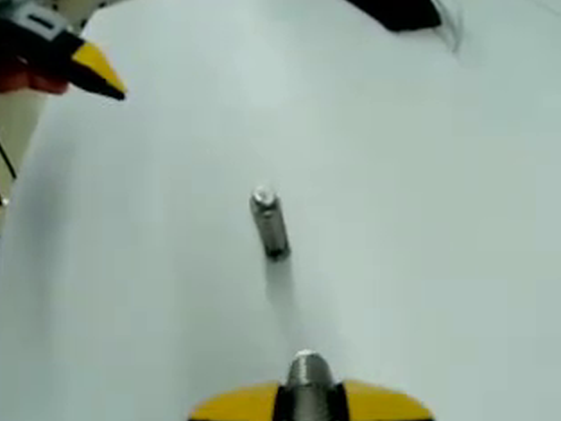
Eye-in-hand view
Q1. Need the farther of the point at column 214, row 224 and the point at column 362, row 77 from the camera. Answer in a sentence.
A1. I'd go with the point at column 362, row 77.

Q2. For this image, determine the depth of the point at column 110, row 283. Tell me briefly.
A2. Somewhere near 23.4 cm.

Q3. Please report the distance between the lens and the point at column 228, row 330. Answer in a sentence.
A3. It's about 20.8 cm away.

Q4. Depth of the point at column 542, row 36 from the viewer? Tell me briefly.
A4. Roughly 35.8 cm.

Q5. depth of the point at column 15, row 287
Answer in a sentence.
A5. It's roughly 24.0 cm from the lens.

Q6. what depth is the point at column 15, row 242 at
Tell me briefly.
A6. 26.5 cm, roughly.

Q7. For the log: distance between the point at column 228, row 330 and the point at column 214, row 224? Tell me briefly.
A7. Roughly 7.5 cm in a straight line.

